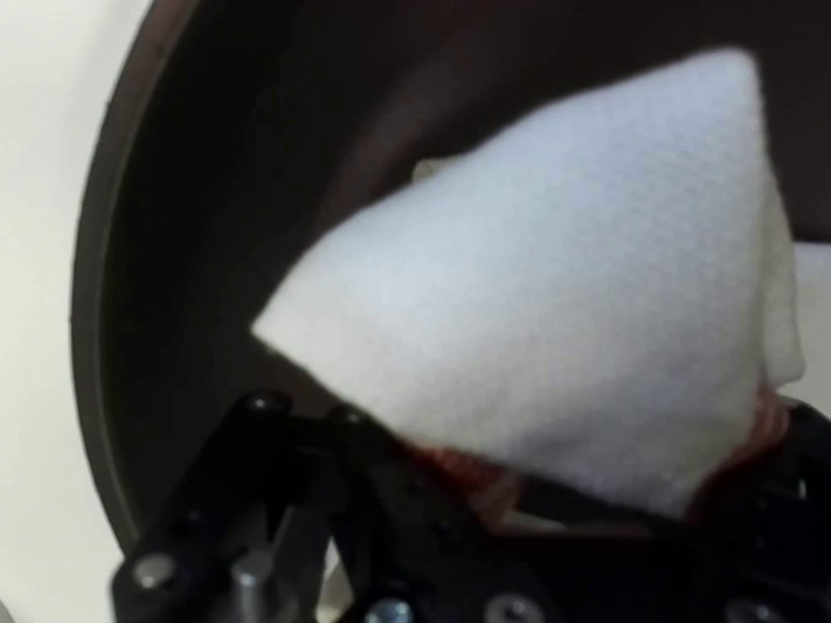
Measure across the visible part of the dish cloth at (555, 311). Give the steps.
Real size: about 8.5 cm
Edges: (439, 448), (758, 77)
Size in the image = sqrt((758 - 439)^2 + (448 - 77)^2) = 489 px
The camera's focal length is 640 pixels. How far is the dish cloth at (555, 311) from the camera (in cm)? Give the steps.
Depth = focal length * real size / size in the image = 640 * 8.5 / 489 = 11.1 cm
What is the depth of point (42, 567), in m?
0.266
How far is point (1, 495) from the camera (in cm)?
25.0
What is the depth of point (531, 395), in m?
0.114
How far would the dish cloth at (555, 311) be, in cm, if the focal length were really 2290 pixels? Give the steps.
Depth = focal length * real size / size in the image = 2290 * 8.5 / 489 = 39.8 cm
